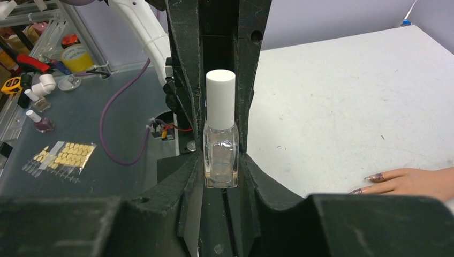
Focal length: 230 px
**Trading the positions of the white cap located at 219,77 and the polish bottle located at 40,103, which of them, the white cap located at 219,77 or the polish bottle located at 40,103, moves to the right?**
The polish bottle

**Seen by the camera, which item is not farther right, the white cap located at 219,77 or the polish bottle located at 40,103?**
The polish bottle

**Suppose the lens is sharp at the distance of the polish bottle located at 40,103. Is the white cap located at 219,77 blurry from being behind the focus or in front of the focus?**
In front of the focus

